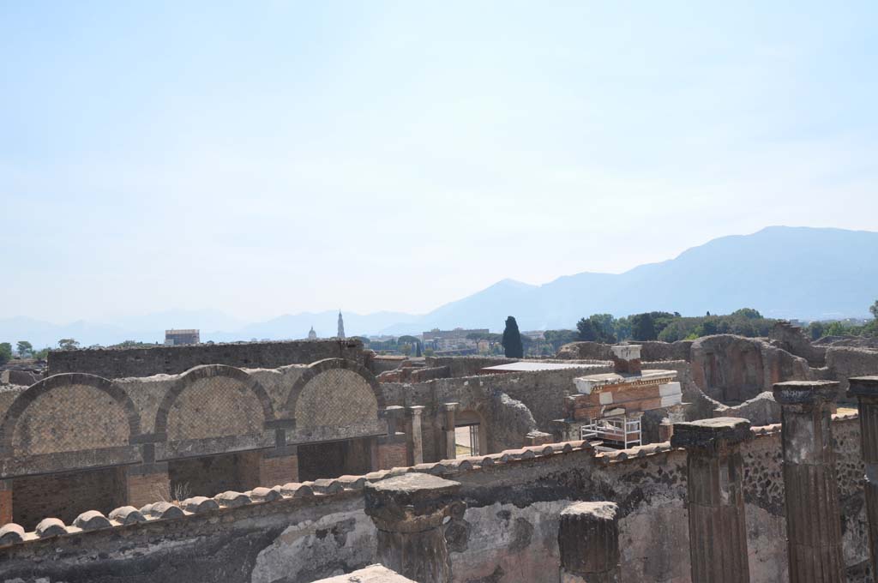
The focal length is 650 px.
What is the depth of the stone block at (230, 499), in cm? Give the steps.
Edges: (215, 500), (249, 497)
Physical size ≈ 33.3 cm
Size in the image = sqrt((249 - 215)^2 + (500 - 497)^2) = 34 px
Depth = focal length * physical size / size in the image = 650 * 33.3 / 34 = 636.6 cm
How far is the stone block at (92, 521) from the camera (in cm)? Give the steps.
Edges: (73, 525), (109, 520)
Physical size ≈ 32.1 cm
Size in the image = sqrt((109 - 73)^2 + (525 - 520)^2) = 36 px
Depth = focal length * physical size / size in the image = 650 * 32.1 / 36 = 579.6 cm
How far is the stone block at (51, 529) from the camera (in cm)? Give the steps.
Edges: (34, 531), (66, 526)
Physical size ≈ 27.0 cm
Size in the image = sqrt((66 - 34)^2 + (531 - 526)^2) = 32 px
Depth = focal length * physical size / size in the image = 650 * 27.0 / 32 = 548.4 cm
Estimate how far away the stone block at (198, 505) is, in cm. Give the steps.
Edges: (183, 507), (217, 502)
Physical size ≈ 32.3 cm
Size in the image = sqrt((217 - 183)^2 + (507 - 502)^2) = 34 px
Depth = focal length * physical size / size in the image = 650 * 32.3 / 34 = 617.5 cm
